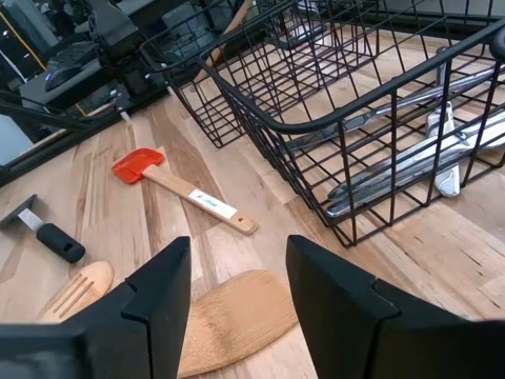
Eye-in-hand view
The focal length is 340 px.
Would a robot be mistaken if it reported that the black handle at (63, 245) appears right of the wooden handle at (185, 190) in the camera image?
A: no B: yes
B
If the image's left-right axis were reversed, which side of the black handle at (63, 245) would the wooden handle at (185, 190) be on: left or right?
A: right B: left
B
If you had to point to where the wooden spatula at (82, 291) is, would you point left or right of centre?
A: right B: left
B
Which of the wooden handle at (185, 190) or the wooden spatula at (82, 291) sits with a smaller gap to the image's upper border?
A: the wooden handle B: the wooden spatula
A
